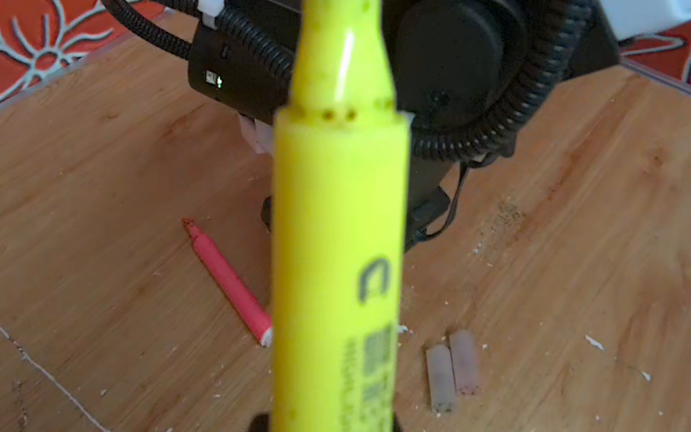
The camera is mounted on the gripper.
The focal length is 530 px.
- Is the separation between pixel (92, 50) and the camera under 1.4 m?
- Yes
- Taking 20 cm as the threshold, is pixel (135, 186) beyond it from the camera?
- Yes
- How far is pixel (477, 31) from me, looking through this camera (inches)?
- 5.9 in
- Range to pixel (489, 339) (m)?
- 0.384 m
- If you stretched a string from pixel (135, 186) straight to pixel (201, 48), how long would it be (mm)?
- 271 mm
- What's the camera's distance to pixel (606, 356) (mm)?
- 379 mm
